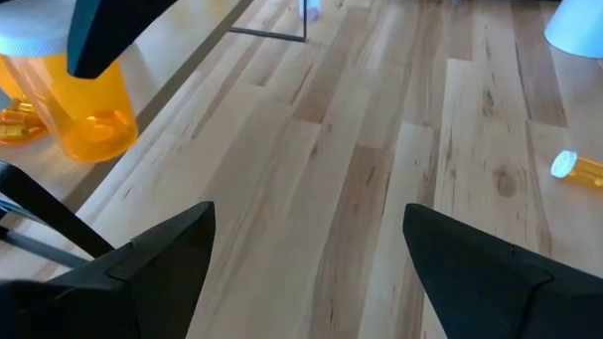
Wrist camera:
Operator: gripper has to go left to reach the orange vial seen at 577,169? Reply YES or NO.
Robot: NO.
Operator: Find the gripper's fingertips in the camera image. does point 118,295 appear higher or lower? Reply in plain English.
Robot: Point 118,295 is lower in the camera image.
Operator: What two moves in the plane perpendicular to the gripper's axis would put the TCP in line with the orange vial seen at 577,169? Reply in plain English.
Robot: In the gripper frame, pointing the fingers straight at the orange vial seen at 577,169 calls for a shift of 271 millimetres to the right and 56 millimetres down.
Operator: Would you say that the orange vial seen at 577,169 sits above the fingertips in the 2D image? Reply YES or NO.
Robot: YES.
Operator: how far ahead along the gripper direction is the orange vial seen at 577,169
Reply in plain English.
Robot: Along the gripper's pointing direction, the orange vial seen at 577,169 lies ahead of the fingertips by 193 millimetres.
